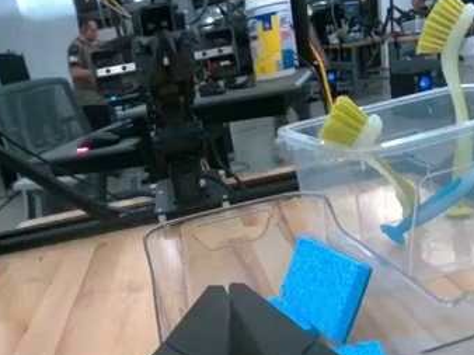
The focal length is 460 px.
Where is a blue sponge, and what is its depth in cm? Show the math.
Position in the image: (324, 284)
Edges: (310, 321), (337, 252)
Apparent span = sqrt((337 - 310)^2 + (321 - 252)^2) = 74 px
True span: about 6.1 cm
Depth = focal length * true span / apparent span = 460 * 6.1 / 74 = 37.9 cm
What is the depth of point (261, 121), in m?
1.118
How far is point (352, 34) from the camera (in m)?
5.578
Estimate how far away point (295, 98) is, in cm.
106.0
